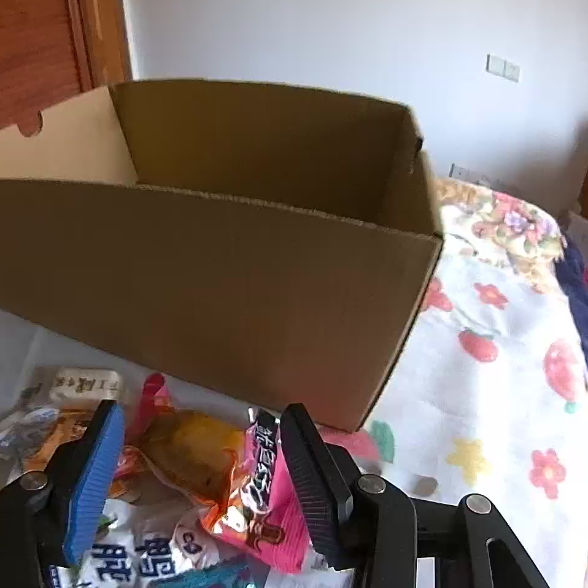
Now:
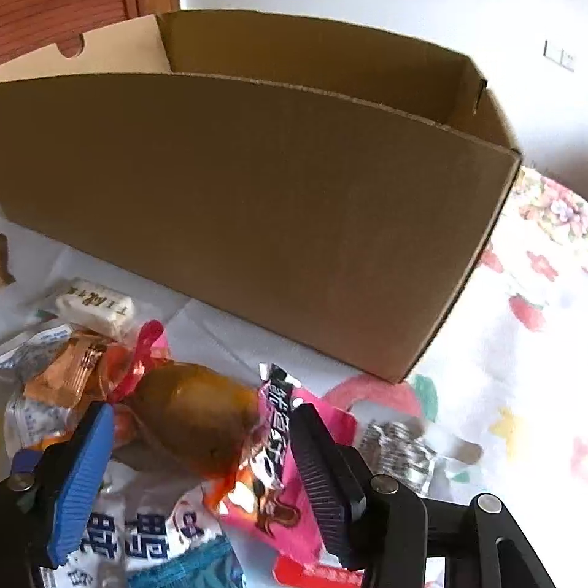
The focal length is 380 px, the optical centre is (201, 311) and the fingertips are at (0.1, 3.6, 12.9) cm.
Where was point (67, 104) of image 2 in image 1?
[33, 207]
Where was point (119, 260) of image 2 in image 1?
[90, 339]
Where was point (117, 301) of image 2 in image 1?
[106, 378]
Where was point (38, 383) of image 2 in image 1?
[36, 459]
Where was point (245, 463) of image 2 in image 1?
[236, 492]
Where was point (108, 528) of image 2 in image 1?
[122, 556]
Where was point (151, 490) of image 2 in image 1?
[153, 519]
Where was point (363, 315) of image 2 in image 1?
[315, 379]
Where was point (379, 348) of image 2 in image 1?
[335, 403]
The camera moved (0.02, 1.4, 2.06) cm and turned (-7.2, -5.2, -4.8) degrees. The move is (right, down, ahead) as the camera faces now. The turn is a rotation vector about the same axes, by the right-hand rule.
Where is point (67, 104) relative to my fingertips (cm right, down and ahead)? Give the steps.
Match in image 1: (33, 207)
Lens distortion: too large to triangulate
Depth ≈ 14.0 cm
Right of the camera ≈ -5.8 cm
Down from the camera ≈ -9.0 cm
From the fingertips = (right, down, depth) - fingertips = (-5.8, -9.0, 14.0) - (0.1, 3.6, 12.9) = (-5.9, -12.6, 1.1) cm
Between the fingers? no
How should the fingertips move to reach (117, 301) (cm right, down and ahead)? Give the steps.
Match in image 1: (106, 378)
Lens distortion: too large to triangulate
Depth ≈ 18.5 cm
Right of the camera = (x - centre x) * depth / focal length = (117 - 201) * 18.5 / 380 = -4.1 cm
Down from the camera = (y - centre y) * depth / focal length = (301 - 311) * 18.5 / 380 = -0.5 cm
From the fingertips = (right, down, depth) - fingertips = (-4.1, -0.5, 18.5) - (0.1, 3.6, 12.9) = (-4.2, -4.1, 5.6) cm
Between the fingers? no
